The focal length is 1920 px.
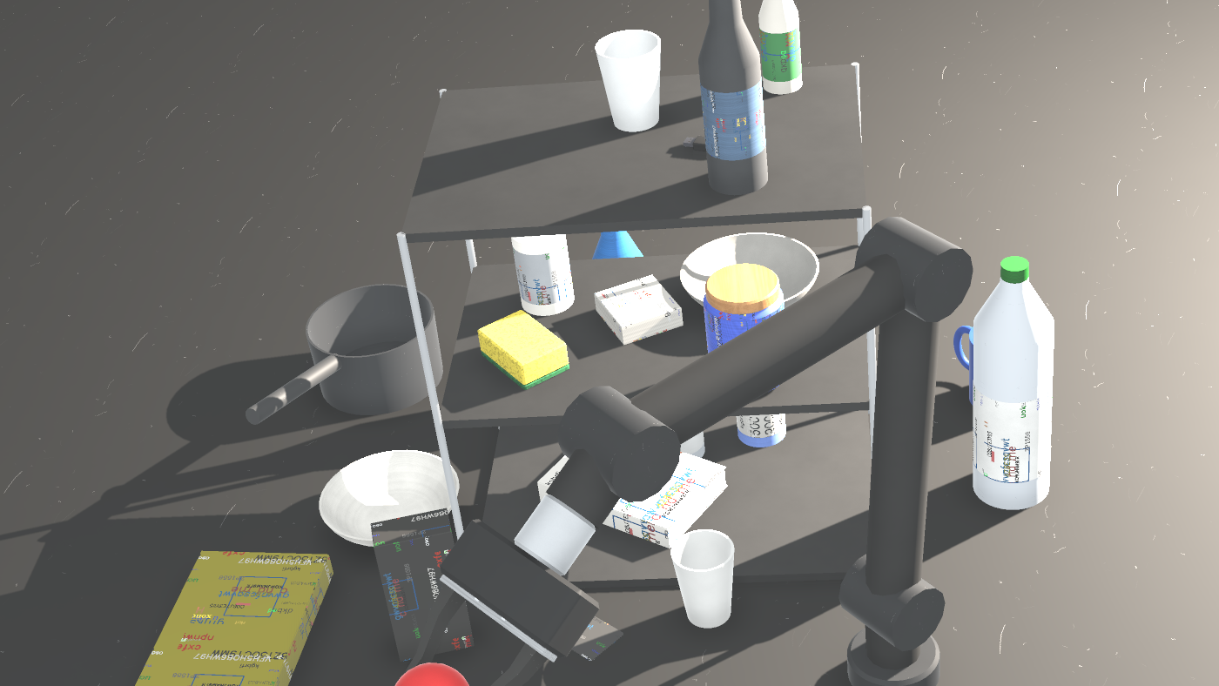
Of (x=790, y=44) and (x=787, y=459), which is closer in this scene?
(x=790, y=44)

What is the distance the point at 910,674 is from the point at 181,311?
1276 mm

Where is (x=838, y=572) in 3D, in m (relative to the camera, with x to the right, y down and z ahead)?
(0.257, 0.257, 2.148)

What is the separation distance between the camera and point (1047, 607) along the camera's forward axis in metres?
2.083

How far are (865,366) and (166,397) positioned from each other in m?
1.022

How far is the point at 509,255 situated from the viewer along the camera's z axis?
9.162 feet

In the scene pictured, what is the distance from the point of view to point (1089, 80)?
303.7cm

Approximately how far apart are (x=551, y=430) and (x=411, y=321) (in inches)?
11.93

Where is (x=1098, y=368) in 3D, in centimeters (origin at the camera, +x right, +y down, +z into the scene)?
(61.7, 3.2, 242.2)

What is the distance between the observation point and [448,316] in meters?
2.678

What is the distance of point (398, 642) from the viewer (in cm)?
210.4

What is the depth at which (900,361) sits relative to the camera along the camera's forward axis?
5.854ft

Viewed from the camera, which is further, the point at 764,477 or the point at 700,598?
the point at 764,477

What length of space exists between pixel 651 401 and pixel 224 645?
731mm

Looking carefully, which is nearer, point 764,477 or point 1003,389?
point 1003,389

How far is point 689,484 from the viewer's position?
2.257m

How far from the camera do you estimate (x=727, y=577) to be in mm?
2075
